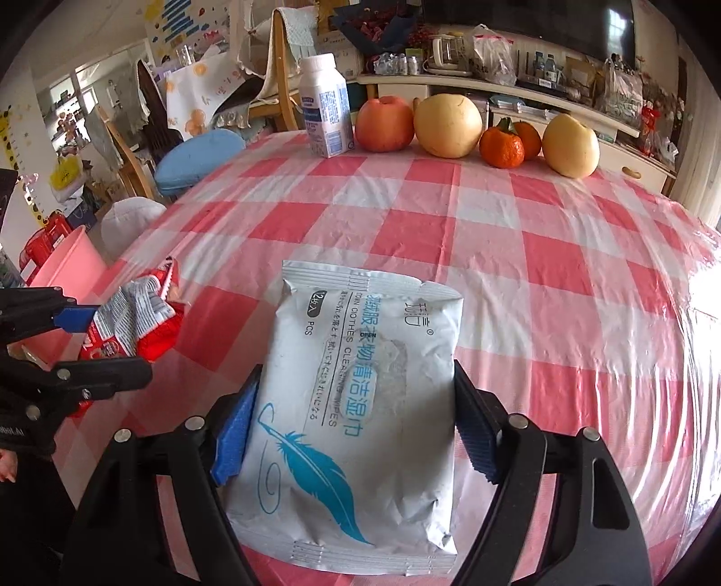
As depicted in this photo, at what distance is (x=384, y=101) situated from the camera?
0.912ft

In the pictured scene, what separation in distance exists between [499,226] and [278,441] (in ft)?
0.686

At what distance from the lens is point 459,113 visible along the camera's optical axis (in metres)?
0.235

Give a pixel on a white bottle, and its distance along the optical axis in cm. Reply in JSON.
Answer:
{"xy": [327, 113], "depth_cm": 27.5}

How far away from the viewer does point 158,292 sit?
0.108 m

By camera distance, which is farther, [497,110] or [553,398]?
[497,110]

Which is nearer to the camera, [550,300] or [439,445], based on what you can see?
[439,445]

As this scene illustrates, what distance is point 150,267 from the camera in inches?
8.89

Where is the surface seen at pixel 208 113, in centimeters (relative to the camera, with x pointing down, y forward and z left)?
(-87.8, 98.5, 72.0)

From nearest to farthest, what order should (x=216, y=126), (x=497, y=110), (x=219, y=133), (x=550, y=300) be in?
(x=550, y=300), (x=219, y=133), (x=497, y=110), (x=216, y=126)

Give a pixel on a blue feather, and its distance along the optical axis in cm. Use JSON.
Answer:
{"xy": [319, 475], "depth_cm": 7.8}

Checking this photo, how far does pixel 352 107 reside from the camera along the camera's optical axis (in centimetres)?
125.3

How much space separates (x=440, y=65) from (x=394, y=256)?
51.62 inches

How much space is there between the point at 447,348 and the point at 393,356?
0.076 feet

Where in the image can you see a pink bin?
(68, 262)

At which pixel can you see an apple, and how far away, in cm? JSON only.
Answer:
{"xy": [385, 124], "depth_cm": 27.3}

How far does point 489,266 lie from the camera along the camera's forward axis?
16.9 centimetres

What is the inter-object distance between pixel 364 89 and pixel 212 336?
1467 millimetres

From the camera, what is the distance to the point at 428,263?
7.00 inches

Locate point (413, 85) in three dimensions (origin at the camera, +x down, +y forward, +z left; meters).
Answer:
(-0.976, 1.001, -0.268)

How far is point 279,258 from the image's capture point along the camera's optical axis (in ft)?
0.658
